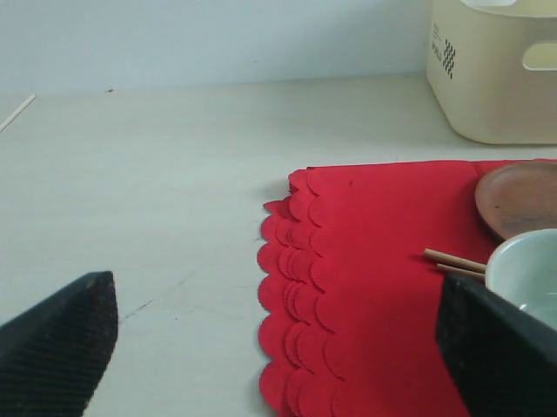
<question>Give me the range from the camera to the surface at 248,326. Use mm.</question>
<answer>280</answer>
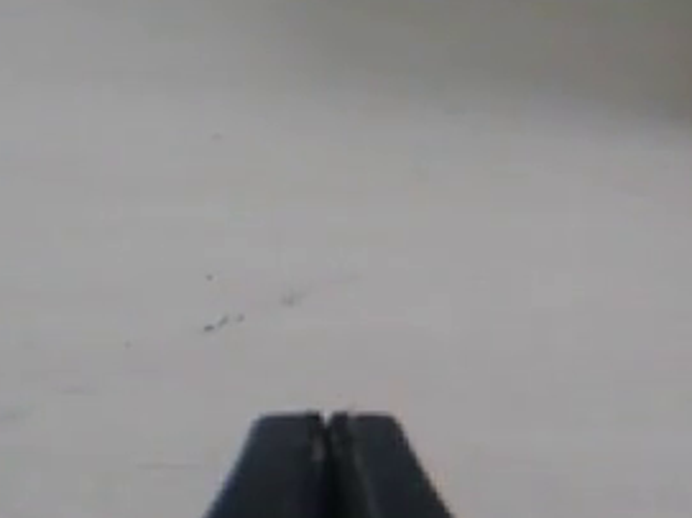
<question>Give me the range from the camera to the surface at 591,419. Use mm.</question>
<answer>360</answer>
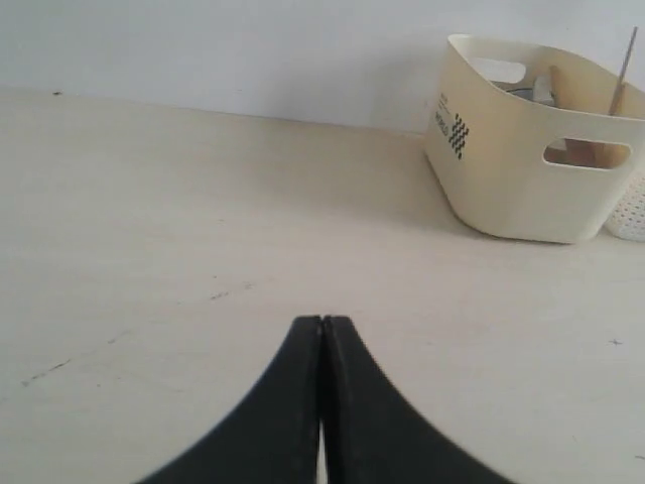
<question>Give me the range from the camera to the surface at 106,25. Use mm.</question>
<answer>589</answer>
